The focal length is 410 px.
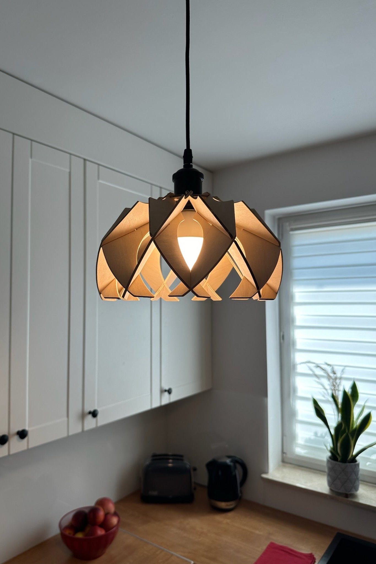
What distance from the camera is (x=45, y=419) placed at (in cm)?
143

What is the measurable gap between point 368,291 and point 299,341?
1.46ft

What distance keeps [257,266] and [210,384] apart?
1678 mm

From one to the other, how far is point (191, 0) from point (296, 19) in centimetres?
29

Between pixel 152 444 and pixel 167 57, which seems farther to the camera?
pixel 152 444

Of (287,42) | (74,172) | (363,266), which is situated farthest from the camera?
(363,266)

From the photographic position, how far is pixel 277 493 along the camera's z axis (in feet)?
6.60

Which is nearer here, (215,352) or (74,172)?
(74,172)

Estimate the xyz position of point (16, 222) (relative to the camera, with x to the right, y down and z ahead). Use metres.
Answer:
(-0.57, -0.20, 1.36)

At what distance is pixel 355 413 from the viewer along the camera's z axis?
78.6 inches

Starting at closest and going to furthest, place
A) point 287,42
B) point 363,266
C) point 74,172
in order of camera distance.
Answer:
point 287,42
point 74,172
point 363,266

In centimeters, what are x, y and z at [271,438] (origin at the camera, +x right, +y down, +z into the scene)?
(43, 81, 210)

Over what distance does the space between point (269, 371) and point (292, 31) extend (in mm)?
1526

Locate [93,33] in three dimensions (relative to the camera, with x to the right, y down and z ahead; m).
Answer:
(-0.27, -0.71, 1.16)

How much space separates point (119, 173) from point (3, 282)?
707 mm

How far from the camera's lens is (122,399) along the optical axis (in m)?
1.73

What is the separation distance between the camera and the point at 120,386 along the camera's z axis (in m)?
1.72

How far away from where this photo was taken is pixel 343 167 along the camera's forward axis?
191 centimetres

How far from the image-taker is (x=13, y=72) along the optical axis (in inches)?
53.2

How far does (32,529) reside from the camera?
1.63 metres

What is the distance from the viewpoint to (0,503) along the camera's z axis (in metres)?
1.53

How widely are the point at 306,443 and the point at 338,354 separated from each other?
508mm

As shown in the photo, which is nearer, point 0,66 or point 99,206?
point 0,66
